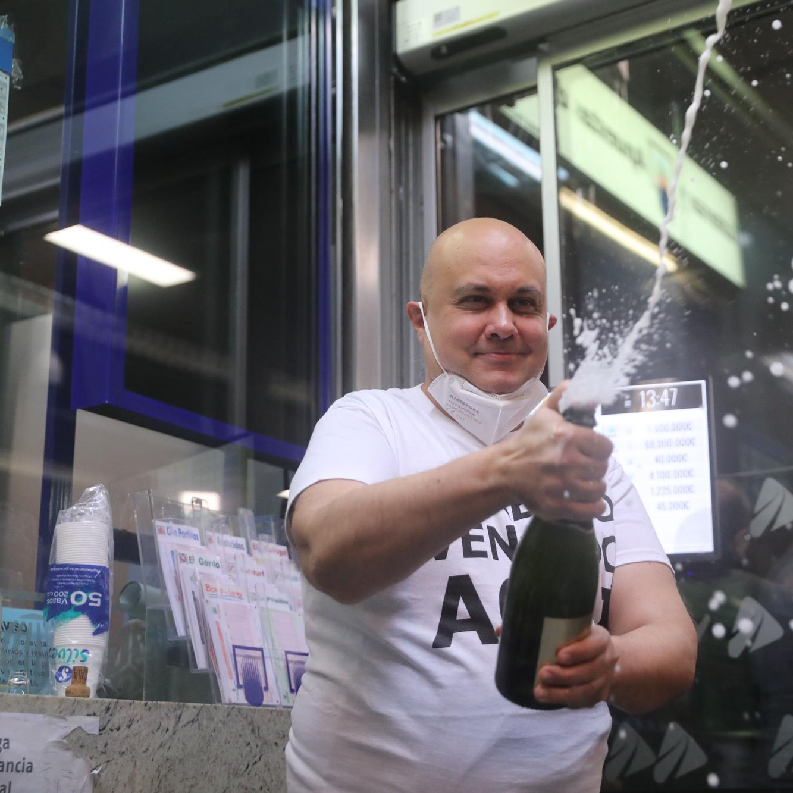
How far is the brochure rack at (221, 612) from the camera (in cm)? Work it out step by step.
Endpoints: (202, 502), (202, 700)
True span: about 34.0 cm
Span in pixels = 700 - 502 = 198 px
Focal length: about 1110 px
Depth = focal length * true span / span in pixels = 1110 * 34.0 / 198 = 190.6 cm
